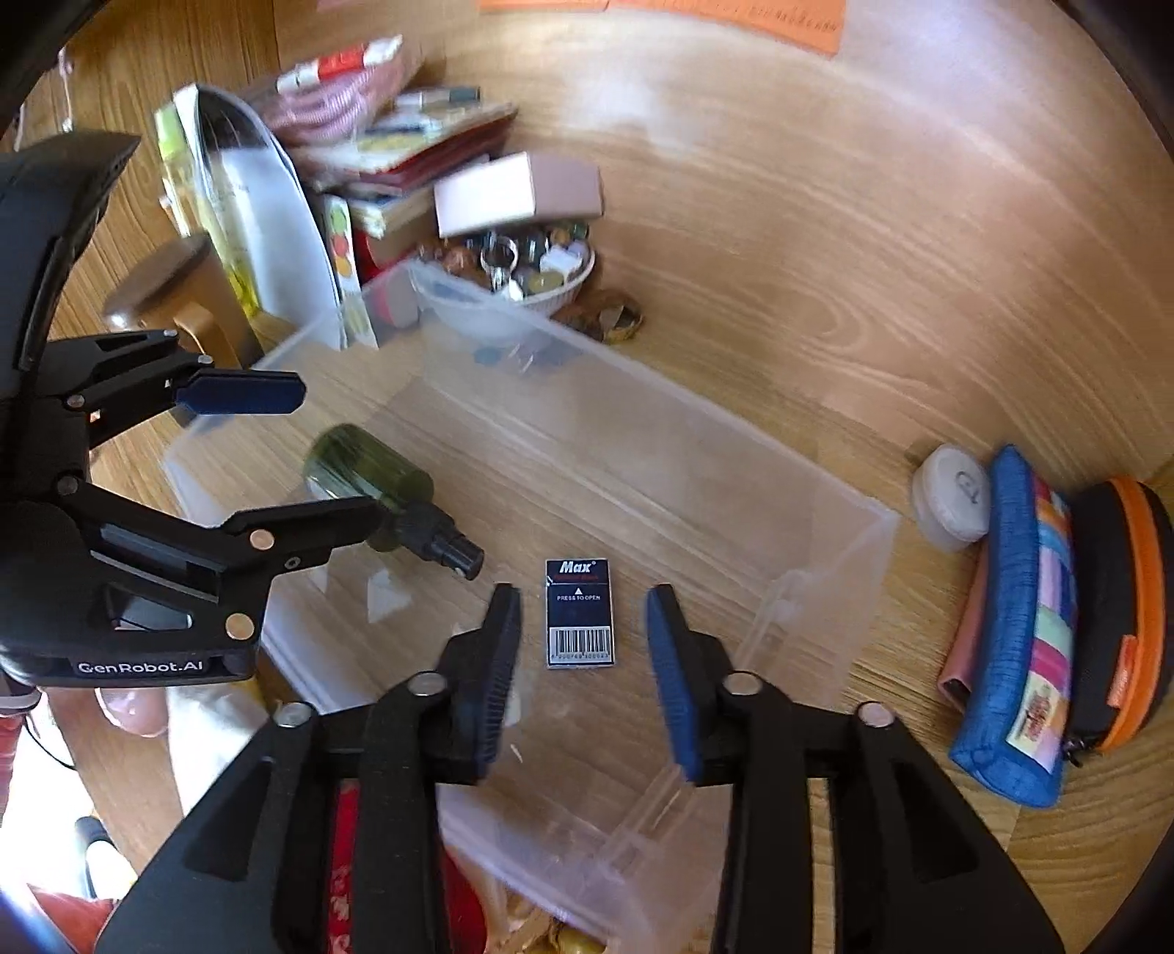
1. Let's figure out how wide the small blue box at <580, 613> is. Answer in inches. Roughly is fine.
About 1 inch
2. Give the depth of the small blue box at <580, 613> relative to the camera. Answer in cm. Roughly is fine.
About 18 centimeters
